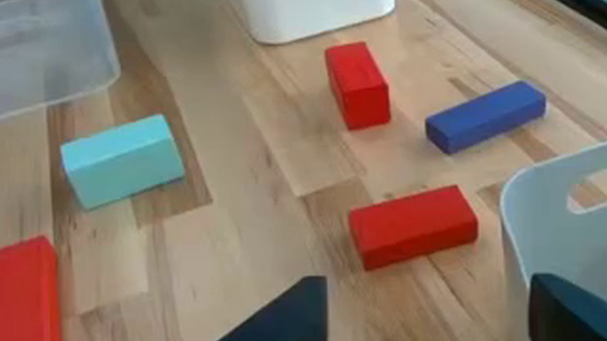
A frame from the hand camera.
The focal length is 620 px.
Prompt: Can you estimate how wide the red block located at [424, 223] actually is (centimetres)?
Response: roughly 3.0 cm

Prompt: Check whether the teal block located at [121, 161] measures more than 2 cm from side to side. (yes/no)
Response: yes

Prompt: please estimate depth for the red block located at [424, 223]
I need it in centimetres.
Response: roughly 31.0 cm

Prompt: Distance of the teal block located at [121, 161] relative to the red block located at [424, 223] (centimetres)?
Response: roughly 17.6 cm

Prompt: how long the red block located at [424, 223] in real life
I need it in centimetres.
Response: roughly 6.1 cm

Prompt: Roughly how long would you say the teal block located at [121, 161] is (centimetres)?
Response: roughly 6.0 cm

